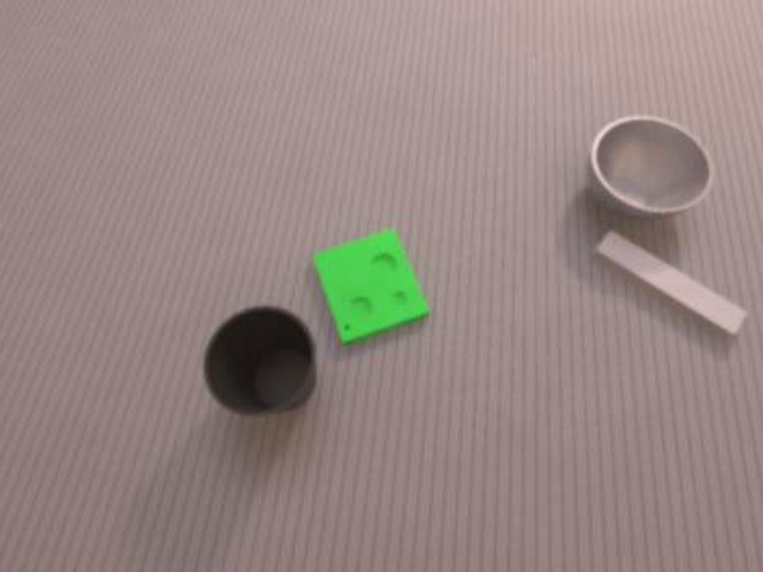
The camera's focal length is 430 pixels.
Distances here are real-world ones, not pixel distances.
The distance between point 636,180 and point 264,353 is 41 centimetres.
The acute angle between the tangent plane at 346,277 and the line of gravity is 90°.
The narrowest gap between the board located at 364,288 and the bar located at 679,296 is 17 centimetres.
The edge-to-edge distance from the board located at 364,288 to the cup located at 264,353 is 3 centimetres.
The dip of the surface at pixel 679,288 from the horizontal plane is 1°.
